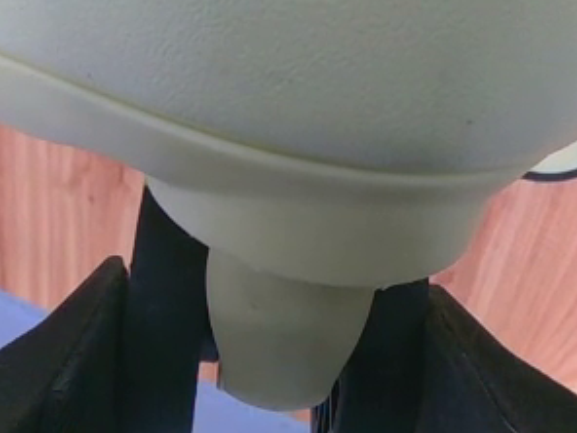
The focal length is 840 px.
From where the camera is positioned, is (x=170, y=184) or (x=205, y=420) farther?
(x=205, y=420)

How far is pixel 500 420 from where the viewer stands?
3.40 inches

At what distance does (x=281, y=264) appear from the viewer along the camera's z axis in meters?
0.104

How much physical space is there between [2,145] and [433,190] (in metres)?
0.388

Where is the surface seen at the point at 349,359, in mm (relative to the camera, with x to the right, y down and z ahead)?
(9, 21, 127)

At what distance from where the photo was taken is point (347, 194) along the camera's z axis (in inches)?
3.58

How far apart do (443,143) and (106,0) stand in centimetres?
3.5

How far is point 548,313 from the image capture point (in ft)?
1.167

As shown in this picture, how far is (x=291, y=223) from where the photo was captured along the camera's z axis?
9.8 centimetres

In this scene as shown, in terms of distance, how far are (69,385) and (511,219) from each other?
27.4 centimetres

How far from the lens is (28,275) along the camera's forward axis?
47.7cm

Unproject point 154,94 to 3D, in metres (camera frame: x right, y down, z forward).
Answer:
(-0.013, -0.012, 0.082)

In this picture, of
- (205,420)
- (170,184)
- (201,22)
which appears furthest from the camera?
(205,420)

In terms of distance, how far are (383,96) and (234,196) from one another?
25 millimetres

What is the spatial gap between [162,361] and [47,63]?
0.055 metres

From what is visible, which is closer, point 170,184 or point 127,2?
point 127,2

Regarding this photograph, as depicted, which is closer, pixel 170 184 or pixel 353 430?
pixel 170 184

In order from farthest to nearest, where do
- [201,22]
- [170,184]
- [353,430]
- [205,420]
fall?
1. [205,420]
2. [353,430]
3. [170,184]
4. [201,22]

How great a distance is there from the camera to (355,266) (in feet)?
0.339

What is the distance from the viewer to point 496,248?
0.352 metres

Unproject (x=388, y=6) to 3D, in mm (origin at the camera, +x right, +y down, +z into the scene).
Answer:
(9, -18, 72)

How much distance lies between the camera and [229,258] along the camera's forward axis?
0.115m
